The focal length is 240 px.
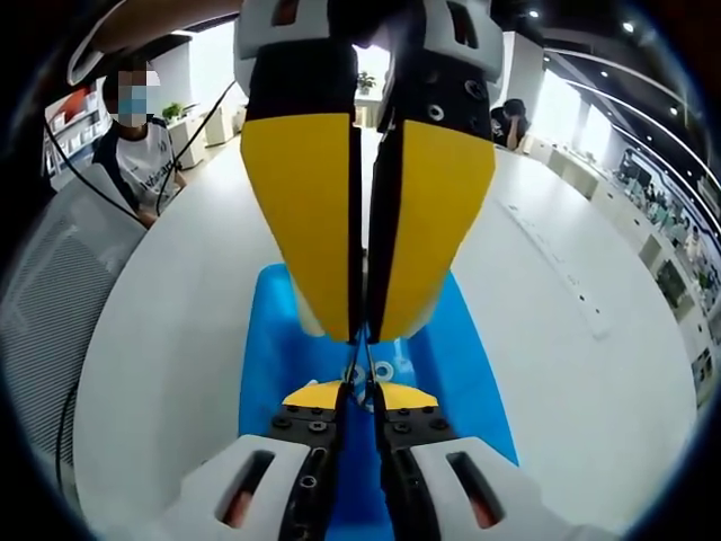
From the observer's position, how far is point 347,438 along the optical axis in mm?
118

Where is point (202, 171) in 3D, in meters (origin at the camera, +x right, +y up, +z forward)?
(-0.350, 0.228, 0.398)

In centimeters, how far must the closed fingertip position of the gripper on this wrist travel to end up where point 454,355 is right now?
5.4

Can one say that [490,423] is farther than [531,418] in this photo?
No

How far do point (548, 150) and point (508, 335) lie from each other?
3.203 meters

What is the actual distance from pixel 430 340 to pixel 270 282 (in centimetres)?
11.5

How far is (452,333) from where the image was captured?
0.137m

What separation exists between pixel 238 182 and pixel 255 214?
13.5cm

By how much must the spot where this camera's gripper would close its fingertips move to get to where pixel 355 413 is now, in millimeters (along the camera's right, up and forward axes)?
(-8, -23, 4)

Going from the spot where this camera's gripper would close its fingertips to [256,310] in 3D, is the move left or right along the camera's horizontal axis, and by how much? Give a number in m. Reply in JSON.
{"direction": "left", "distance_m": 0.062}

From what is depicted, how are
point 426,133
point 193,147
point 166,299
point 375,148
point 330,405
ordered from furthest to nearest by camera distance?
point 193,147 → point 375,148 → point 166,299 → point 330,405 → point 426,133

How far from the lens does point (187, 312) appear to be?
0.169 metres

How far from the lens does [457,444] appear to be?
0.055m

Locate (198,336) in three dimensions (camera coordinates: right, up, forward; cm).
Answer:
(-13.3, -4.9, 15.6)

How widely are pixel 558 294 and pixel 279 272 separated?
0.291 metres

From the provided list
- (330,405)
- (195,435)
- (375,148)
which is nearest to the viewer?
(330,405)

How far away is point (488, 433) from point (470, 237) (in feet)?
0.757

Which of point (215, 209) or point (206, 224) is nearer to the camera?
point (206, 224)

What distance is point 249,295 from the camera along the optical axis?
18.9 centimetres

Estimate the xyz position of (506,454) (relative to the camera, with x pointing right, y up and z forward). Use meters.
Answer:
(0.067, -0.083, 0.072)

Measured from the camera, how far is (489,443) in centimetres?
8.4

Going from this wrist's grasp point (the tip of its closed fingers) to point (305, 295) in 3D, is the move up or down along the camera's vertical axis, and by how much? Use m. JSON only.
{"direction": "up", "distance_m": 0.058}

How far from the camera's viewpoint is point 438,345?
0.150 metres

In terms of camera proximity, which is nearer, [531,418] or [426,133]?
[426,133]

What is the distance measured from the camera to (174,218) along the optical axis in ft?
0.889

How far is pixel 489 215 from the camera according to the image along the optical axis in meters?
0.312

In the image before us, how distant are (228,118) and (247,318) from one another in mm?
4468
